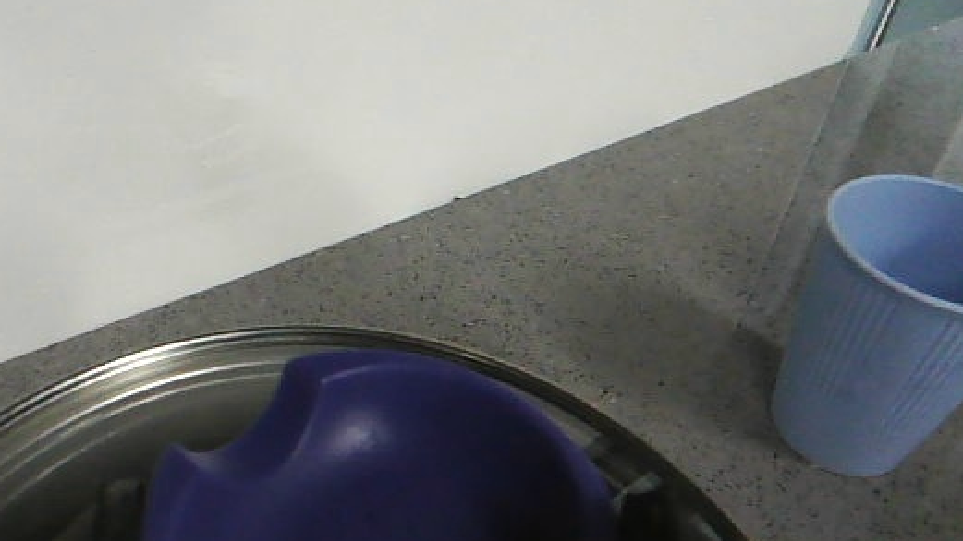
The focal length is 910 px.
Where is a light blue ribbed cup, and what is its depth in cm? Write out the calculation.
Position in the image: (882, 359)
Edge pixels: (854, 474), (933, 182)
Apparent span = √((933 − 854)² + (474 − 182)²) = 302 px
Actual span ≈ 12.3 cm
Depth = focal length × actual span ÷ apparent span = 910 × 12.3 ÷ 302 = 37.1 cm
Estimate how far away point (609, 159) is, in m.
0.560
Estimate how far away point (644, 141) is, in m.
0.576
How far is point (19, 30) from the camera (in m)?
0.319
